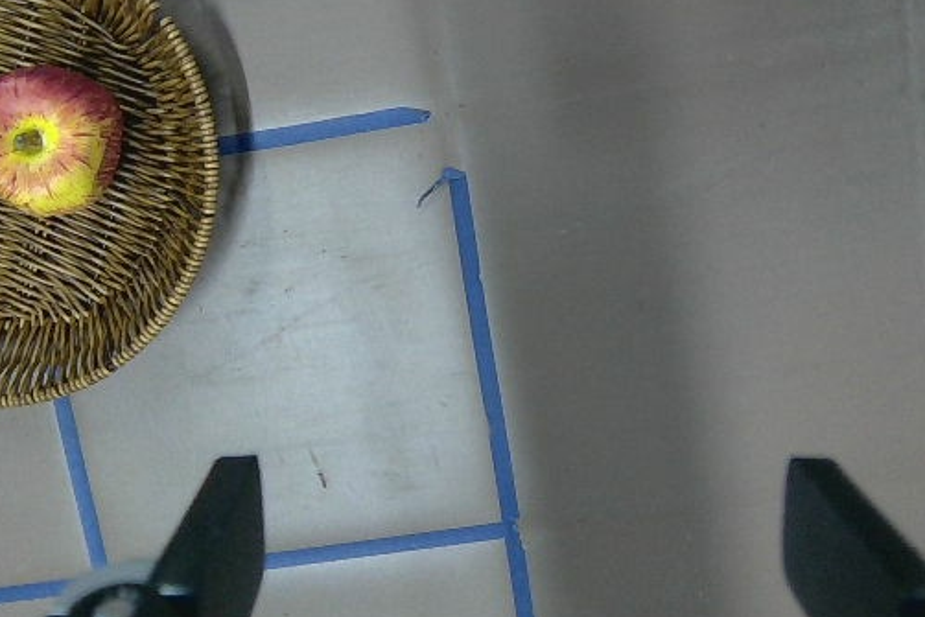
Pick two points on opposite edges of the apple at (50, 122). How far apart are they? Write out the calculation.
Physical span ≈ 6.7 cm
Endpoints: (10, 203), (76, 71)
Span in the image = √((76 - 10)² + (203 - 71)²) = 148 px
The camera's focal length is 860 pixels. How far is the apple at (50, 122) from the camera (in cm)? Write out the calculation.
Distance from the camera = focal length · physical span / span in the image = 860 · 6.7 / 148 = 38.9 cm
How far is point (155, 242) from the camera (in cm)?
45.2
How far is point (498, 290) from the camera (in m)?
0.463
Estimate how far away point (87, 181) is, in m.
0.400
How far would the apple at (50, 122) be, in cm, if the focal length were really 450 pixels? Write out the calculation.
Distance from the camera = focal length · physical span / span in the image = 450 · 6.7 / 148 = 20.4 cm
